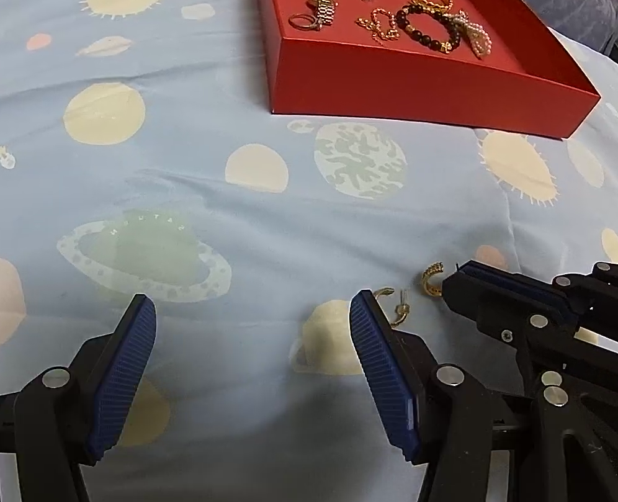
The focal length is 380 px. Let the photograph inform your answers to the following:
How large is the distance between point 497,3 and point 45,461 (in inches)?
17.00

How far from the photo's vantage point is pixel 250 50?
0.21 meters

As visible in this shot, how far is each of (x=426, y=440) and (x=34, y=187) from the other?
0.18 m

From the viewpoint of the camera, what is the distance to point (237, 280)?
14.9 cm

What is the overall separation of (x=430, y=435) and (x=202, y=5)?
0.928ft

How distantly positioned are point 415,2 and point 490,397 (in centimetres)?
33.4

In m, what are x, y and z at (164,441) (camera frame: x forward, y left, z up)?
(0.117, 0.048, -0.069)

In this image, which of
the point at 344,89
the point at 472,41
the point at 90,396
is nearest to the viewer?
the point at 90,396

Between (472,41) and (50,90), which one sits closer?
(50,90)

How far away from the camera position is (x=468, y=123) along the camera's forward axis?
22.1 centimetres

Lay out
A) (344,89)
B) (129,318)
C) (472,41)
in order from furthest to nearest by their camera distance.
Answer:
(472,41) > (344,89) > (129,318)

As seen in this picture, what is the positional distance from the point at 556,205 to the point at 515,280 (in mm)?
117

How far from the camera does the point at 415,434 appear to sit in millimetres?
72

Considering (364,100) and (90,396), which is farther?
(364,100)

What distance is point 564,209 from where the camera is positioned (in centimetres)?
21.7

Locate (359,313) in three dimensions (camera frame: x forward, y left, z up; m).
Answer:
(0.117, -0.016, -0.019)

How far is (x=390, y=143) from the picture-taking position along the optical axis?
20.0 cm

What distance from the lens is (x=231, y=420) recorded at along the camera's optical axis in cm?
12.6

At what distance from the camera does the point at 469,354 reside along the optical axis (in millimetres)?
159

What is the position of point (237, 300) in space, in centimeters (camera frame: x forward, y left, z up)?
(14.6, 2.7, -1.9)

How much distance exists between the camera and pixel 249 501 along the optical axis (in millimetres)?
114

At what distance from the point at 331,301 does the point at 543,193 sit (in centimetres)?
16.7

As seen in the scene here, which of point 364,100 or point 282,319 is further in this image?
point 364,100
